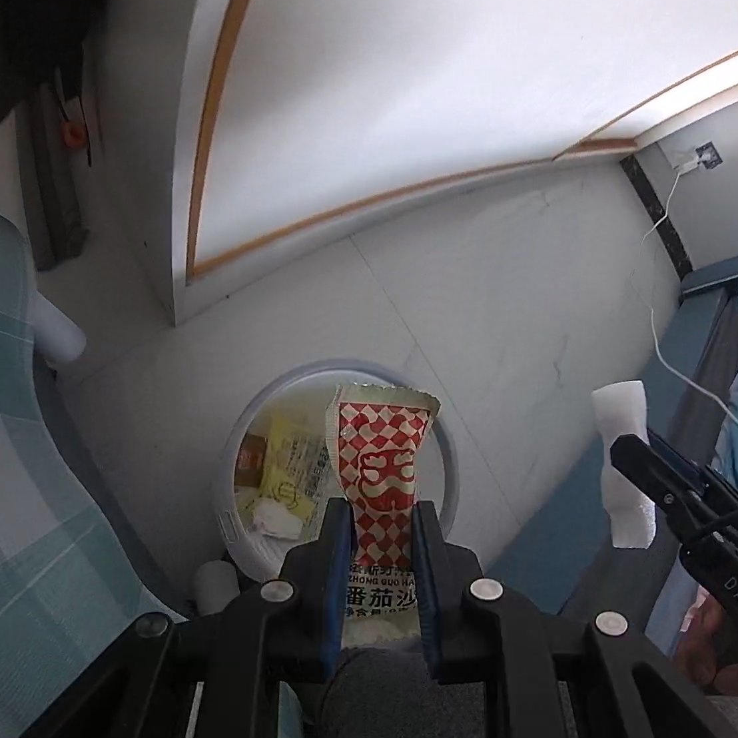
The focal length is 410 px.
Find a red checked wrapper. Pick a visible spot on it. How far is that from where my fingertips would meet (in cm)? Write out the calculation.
Where the fingertips would meet: at (376, 519), depth ~ 13.1 cm
Red checked wrapper: at (376, 425), depth ~ 12.6 cm
Ahead = object depth - fingertip depth = 12.6 - 13.1 = -0.5 cm
Right of the fingertips ~ 0.0 cm
Down from the fingertips ~ -3.1 cm
Total distance = sqrt(ahead**2 + right**2 + down**2) = sqrt((-0.5)**2 + 0.0**2 + (-3.1)**2) = 3.1 cm
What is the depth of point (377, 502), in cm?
11.9
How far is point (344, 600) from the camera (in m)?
0.088
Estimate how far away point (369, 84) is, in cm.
21.1
